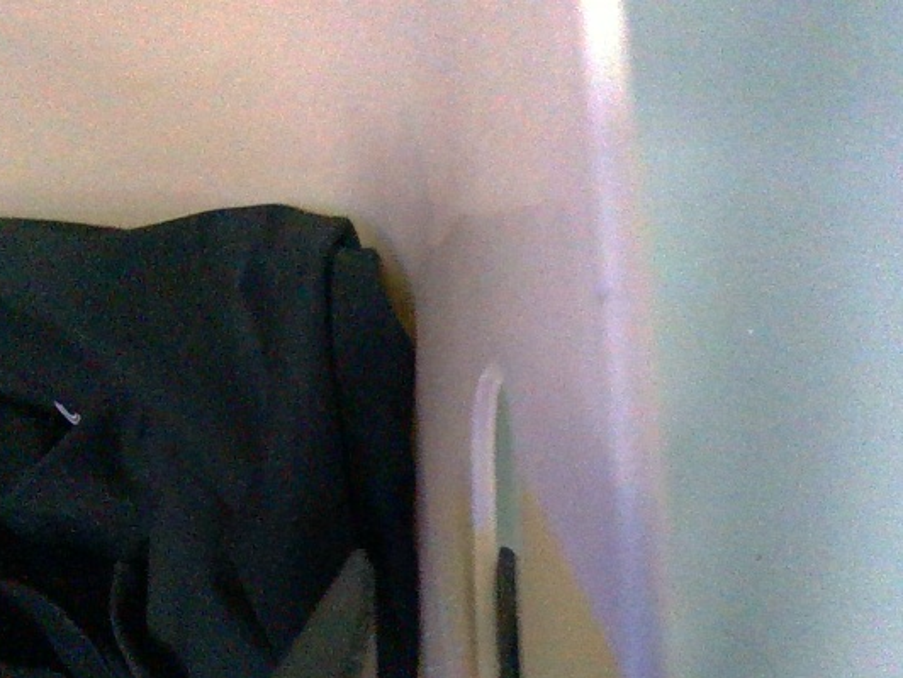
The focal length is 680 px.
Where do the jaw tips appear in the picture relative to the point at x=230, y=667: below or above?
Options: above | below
above
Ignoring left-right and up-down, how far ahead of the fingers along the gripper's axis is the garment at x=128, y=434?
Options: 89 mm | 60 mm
89 mm
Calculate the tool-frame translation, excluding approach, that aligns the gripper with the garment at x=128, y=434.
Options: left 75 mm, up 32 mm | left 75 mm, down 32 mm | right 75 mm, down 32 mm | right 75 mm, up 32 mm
left 75 mm, down 32 mm
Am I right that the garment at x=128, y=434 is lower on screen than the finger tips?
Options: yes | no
no
